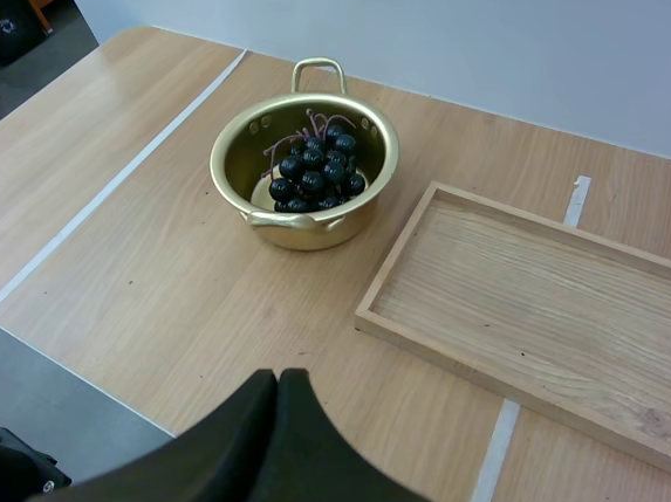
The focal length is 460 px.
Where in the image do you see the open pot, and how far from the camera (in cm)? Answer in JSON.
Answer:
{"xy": [303, 229], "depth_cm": 34.9}

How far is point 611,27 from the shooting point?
399 millimetres

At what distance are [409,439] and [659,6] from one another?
1.301 ft

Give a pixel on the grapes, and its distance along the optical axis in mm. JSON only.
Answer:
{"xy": [314, 174], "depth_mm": 382}

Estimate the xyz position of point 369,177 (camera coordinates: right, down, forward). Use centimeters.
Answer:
(3.2, -7.0, 43.7)

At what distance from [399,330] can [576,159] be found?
278 mm

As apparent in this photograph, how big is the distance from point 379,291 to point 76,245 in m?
0.307

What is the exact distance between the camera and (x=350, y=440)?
321 millimetres

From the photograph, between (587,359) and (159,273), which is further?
(159,273)

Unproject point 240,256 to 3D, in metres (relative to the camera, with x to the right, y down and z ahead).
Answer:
(-0.089, 0.006, 0.425)

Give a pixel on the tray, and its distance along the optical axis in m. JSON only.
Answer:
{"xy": [539, 296], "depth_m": 0.369}

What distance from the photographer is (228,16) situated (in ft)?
1.971

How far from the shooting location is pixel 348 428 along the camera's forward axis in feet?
1.069

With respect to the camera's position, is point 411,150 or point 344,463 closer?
point 344,463

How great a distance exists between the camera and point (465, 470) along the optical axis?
30.4 cm

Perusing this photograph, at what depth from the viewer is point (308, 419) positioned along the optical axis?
0.087m

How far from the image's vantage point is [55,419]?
3.495ft

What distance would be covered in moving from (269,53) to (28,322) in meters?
0.435

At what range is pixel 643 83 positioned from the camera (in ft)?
1.377

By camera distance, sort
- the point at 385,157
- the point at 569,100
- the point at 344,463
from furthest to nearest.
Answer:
the point at 569,100 → the point at 385,157 → the point at 344,463
